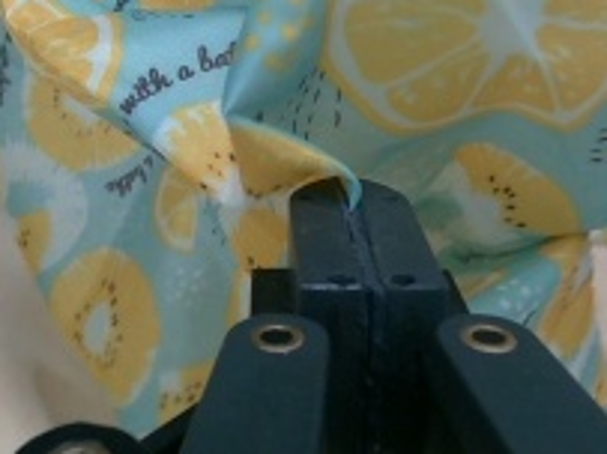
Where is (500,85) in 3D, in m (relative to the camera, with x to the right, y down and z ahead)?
(0.039, -0.028, 0.129)

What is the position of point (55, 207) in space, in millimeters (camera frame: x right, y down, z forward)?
(-78, -6, 202)

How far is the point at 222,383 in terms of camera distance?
0.06 m

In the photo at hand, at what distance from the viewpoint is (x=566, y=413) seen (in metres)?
0.06

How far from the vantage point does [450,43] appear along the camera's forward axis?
4.95 inches

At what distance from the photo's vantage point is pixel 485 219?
5.26 inches

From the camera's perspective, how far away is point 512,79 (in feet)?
0.42

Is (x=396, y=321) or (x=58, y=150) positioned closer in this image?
(x=396, y=321)

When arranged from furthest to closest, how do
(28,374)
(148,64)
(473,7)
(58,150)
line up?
(28,374)
(58,150)
(148,64)
(473,7)

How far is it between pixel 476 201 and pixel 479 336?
6.2cm

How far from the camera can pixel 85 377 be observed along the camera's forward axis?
10.80 inches

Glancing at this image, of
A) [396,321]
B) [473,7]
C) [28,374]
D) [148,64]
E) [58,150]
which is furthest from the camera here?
[28,374]

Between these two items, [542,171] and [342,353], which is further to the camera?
[542,171]

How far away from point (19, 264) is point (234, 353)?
0.27m

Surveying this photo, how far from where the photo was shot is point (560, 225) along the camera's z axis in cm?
12.8

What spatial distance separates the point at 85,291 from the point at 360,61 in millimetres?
119

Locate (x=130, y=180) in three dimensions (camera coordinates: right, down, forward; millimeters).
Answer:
(-49, -13, 184)

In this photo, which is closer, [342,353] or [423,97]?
[342,353]

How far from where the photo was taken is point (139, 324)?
188 millimetres

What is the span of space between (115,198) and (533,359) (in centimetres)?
14.5

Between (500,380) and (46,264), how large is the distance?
0.18 meters

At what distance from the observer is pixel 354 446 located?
0.278ft
